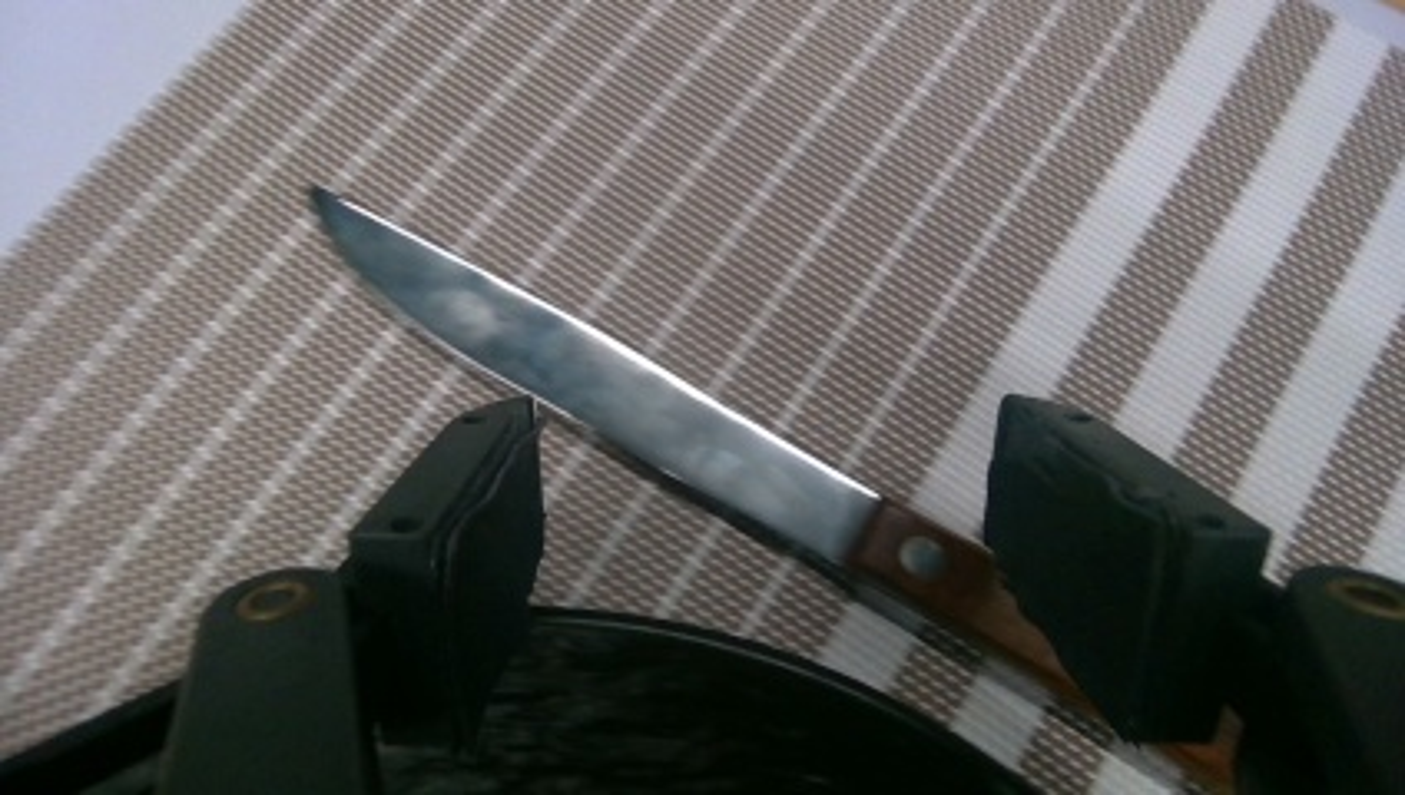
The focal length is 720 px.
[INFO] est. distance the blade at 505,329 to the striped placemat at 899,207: 0.07 m
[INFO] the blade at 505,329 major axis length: 0.11 m
